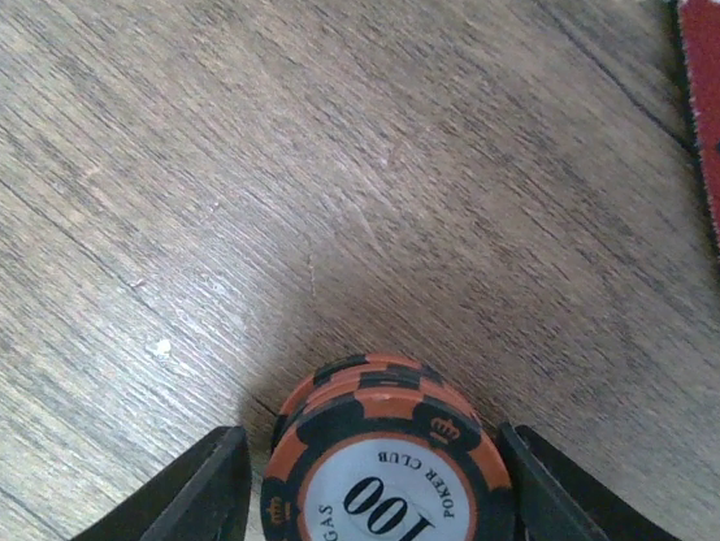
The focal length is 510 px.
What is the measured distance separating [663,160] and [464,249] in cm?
3.7

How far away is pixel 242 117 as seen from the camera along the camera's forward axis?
0.294 ft

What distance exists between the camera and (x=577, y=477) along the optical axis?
0.070 meters

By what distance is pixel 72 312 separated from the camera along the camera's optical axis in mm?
97

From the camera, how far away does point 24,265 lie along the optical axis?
0.096 metres

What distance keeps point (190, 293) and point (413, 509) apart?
55 millimetres

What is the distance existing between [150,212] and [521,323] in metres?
0.071

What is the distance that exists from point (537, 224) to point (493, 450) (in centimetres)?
3.9

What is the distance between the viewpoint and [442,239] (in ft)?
0.298

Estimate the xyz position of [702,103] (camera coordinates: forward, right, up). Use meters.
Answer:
(0.083, 0.057, 0.028)

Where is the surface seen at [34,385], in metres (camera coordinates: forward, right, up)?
(0.100, -0.065, -0.023)

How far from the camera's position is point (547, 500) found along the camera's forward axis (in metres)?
0.064

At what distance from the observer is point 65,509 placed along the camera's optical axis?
104 millimetres

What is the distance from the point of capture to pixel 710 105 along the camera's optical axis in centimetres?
8.3

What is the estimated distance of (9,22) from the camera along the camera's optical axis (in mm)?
90

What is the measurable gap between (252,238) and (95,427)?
51 millimetres

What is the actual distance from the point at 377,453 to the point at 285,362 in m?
0.027

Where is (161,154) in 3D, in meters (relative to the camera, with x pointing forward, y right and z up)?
(0.091, -0.036, 0.021)
